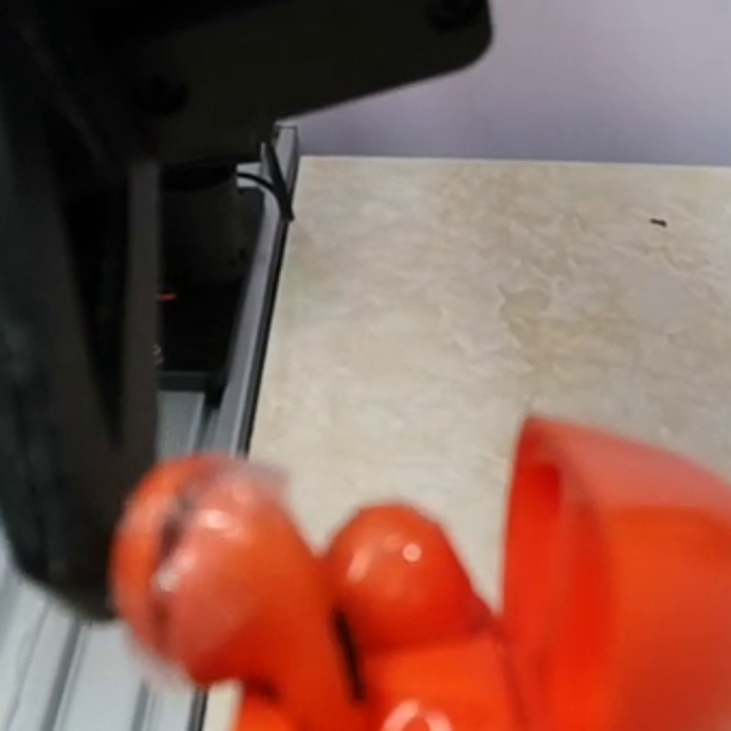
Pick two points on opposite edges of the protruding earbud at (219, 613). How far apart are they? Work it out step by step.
Actual size: about 1.4 cm
Opposite edges: (132, 635), (324, 587)
Size in the image = sqrt((324 - 132)^2 + (635 - 587)^2) = 198 px
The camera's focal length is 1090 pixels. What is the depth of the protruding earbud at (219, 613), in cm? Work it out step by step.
Depth = focal length * actual size / size in the image = 1090 * 1.4 / 198 = 7.7 cm
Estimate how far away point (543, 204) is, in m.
0.672
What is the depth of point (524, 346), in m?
0.534
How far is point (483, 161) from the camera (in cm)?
72.9
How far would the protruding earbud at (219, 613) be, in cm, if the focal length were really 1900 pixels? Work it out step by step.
Depth = focal length * actual size / size in the image = 1900 * 1.4 / 198 = 13.4 cm
